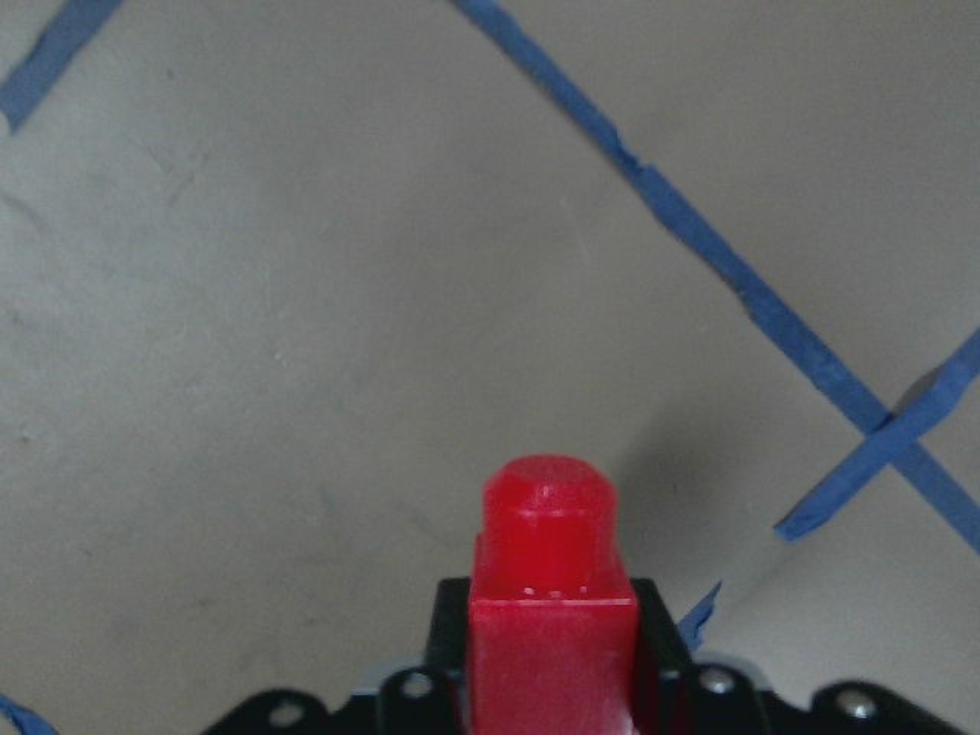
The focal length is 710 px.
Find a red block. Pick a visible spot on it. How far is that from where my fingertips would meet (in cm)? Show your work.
Where the fingertips would meet: at (546, 625), depth ≈ 16.0 cm
Red block: at (553, 601), depth ≈ 13.4 cm
Forward = object depth - fingertip depth = 13.4 - 16.0 = -2.6 cm
Right of the fingertips ≈ -0.1 cm
Down from the fingertips ≈ -1.4 cm
Total distance = sqrt(forward^2 + right^2 + down^2) = sqrt((-2.6)^2 + (-0.1)^2 + (-1.4)^2) = 3.0 cm
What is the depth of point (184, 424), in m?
0.198
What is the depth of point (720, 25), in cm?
18.4
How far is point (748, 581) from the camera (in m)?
0.211
